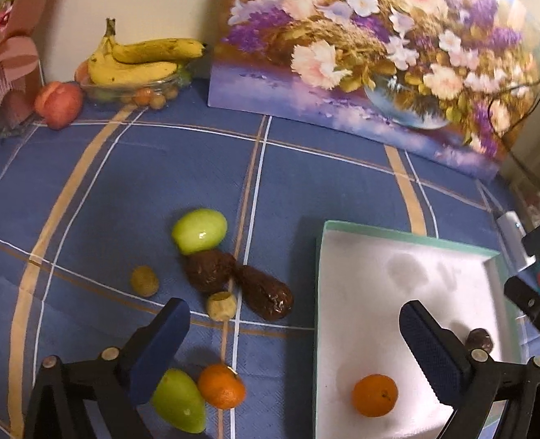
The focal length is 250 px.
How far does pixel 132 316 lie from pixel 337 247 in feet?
0.683

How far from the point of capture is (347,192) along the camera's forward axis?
296 millimetres

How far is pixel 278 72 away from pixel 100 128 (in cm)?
27.5

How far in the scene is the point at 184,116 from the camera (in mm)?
335

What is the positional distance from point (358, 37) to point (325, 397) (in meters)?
0.419

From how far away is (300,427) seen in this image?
153mm

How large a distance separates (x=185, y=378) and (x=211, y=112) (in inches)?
13.41

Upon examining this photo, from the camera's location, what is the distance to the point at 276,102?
0.349 meters

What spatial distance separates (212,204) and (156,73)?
0.756 ft

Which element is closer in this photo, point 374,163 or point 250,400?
point 250,400

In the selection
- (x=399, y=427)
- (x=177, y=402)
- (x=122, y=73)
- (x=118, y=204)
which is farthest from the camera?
(x=122, y=73)

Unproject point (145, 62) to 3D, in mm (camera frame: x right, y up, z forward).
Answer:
(-201, 246, 307)

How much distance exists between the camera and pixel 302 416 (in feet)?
0.522

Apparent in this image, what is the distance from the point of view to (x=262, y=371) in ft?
0.585

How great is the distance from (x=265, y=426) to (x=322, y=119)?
391 mm

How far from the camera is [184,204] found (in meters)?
0.253

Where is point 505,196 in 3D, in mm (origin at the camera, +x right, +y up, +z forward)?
(556, 59, 403)

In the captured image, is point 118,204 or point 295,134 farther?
point 295,134

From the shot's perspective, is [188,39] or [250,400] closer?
[250,400]

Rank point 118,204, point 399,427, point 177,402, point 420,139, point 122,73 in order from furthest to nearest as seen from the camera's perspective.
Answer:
1. point 420,139
2. point 122,73
3. point 118,204
4. point 399,427
5. point 177,402

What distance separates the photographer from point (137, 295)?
0.638 ft

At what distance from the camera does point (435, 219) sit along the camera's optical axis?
0.966 feet

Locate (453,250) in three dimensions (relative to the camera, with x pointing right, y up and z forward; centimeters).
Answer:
(23.0, -3.9, 25.6)
